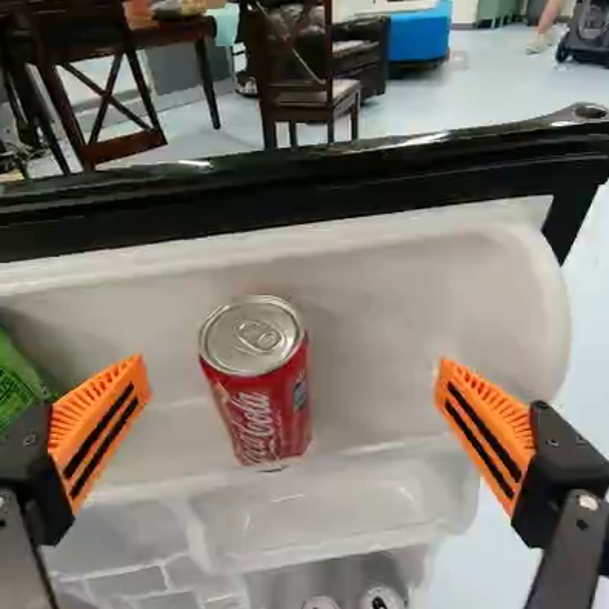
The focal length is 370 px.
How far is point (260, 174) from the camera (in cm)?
17.1
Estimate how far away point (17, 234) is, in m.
0.171
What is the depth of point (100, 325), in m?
0.215
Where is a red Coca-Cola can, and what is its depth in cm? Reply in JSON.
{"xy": [252, 340], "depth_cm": 18.3}
